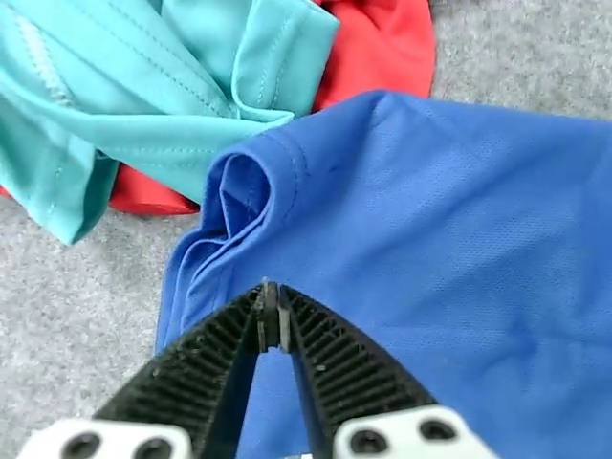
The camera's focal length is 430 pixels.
(1) depth check: the surface at column 90, row 169 vs the surface at column 535, row 278, which is farther
Solution: The more distant is the surface at column 535, row 278.
(2) How much farther off is the surface at column 436, row 214 than the surface at column 161, row 43 in cm?
Solution: Just about 5.0 centimetres.
(3) Please verify whether the lens is less than 30 centimetres from the surface at column 369, row 235. True or false?
Solution: True
(4) Estimate depth: the surface at column 60, row 202. I need it in cm.
Solution: Close to 15.0 centimetres.
(5) I want to know how far the surface at column 369, row 235 is from the surface at column 90, row 169. I need it in cm.
Solution: I get 11.5 centimetres.
(6) How far does the camera sit from the surface at column 111, row 72 in cm?
Solution: Its depth is about 13.4 centimetres.
